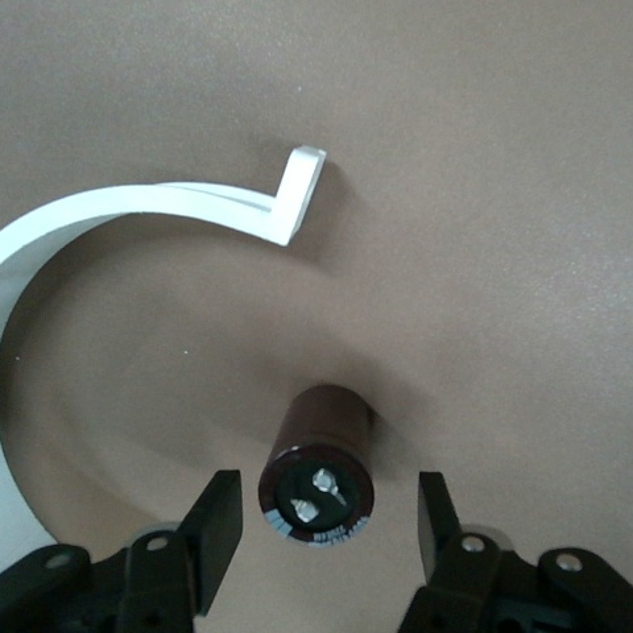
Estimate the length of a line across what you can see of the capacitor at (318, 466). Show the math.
Actual span ≈ 2.4 cm
Endpoints: (265, 466), (367, 466)
Span in the image = 367 - 265 = 102 px
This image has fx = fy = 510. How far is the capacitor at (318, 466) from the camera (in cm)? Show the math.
Distance = focal length × actual span / span in the image = 510 × 2.4 / 102 = 12.0 cm
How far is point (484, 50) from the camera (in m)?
0.14
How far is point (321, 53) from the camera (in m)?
0.14
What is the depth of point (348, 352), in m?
0.16
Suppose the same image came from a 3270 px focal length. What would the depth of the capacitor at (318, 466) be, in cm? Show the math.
Distance = focal length × actual span / span in the image = 3270 × 2.4 / 102 = 76.9 cm
